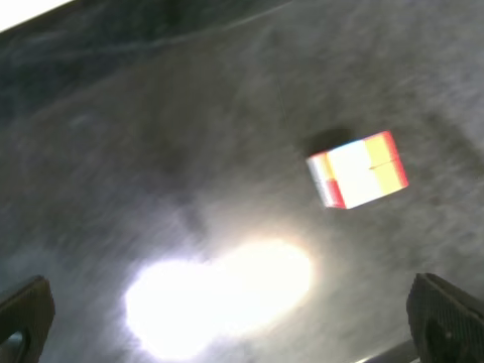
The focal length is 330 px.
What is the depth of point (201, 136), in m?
0.318
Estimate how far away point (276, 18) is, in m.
0.323
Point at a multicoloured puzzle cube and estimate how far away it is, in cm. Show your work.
Pixel: (358, 170)
Edges: (347, 143), (367, 200)
Size in pixels = sqrt((367 - 347)^2 + (200 - 143)^2) = 60 px
True size ≈ 5.1 cm
Depth = focal length * true size / size in pixels = 330 * 5.1 / 60 = 28.0 cm
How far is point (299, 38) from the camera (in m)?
0.325
